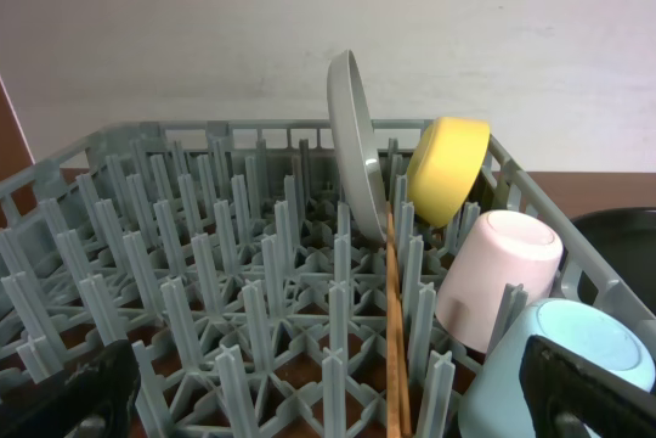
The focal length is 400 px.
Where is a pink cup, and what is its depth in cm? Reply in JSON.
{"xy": [510, 251], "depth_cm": 24.9}
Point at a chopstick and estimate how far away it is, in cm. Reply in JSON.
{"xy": [397, 396], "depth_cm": 24.0}
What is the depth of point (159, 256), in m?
0.395
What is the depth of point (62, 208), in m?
0.425
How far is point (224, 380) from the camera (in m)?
0.198
